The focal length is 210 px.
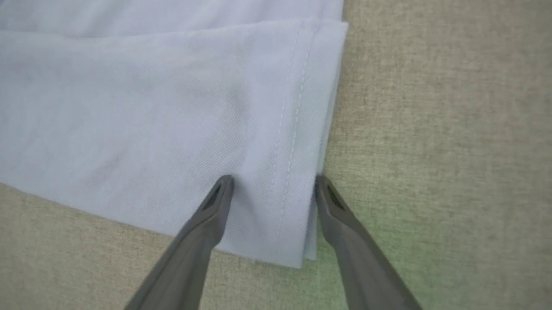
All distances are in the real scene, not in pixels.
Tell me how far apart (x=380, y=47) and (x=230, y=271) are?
13.0cm

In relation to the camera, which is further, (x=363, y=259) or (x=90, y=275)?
(x=90, y=275)

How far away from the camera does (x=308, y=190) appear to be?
93mm

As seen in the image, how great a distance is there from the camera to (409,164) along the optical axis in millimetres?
93

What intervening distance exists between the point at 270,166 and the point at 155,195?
2.50 inches

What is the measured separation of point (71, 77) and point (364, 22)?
0.164 m

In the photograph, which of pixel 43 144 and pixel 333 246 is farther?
pixel 43 144

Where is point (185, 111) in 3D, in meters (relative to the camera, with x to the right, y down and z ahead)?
(-0.046, -0.022, 0.108)

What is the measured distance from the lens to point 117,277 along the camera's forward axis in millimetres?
115

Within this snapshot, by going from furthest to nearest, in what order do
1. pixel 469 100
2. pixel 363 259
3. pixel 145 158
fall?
pixel 145 158 > pixel 469 100 > pixel 363 259

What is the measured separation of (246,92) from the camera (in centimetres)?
10.3

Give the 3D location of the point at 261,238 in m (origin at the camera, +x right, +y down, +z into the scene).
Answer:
(-0.006, 0.039, 0.099)

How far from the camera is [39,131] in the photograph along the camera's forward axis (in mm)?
123

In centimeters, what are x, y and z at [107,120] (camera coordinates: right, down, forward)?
(-9.3, -1.9, 11.6)

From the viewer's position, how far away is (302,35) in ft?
0.310

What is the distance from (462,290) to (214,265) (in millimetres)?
114

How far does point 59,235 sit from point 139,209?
2.44 inches

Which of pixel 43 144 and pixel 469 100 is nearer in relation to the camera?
pixel 469 100

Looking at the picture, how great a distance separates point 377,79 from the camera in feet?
0.319

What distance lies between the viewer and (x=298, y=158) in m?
0.094

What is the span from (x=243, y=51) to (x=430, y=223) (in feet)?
0.383

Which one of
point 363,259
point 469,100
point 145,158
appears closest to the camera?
point 363,259

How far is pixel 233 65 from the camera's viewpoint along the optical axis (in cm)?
10.4
